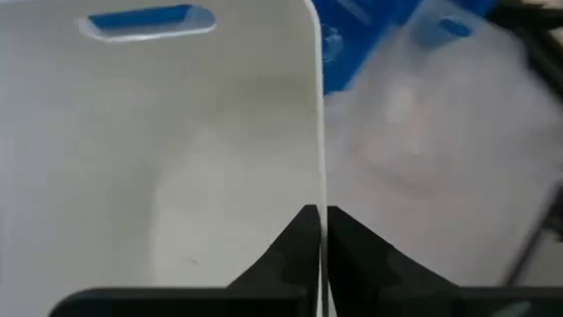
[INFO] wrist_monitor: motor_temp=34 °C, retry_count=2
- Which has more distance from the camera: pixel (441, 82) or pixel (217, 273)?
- pixel (441, 82)
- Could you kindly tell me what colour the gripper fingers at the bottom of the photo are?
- Black
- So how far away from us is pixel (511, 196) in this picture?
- 429 mm
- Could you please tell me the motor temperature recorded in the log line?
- The recorded motor temperature is 34 °C.
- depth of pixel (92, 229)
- 198 mm
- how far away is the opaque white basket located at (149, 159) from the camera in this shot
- 201 mm
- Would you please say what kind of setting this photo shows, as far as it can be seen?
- A blurry close-up; the setting is unclear
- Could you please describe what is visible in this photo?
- A smooth, off-white panel with a rounded corner and a handle-like slot fills the left side, and its edge runs down between two black gripper fingers. To the right is a blurry, translucent whitish object, with something bright blue behind it near the top. The rest of the background on the right is dark and out of focus.
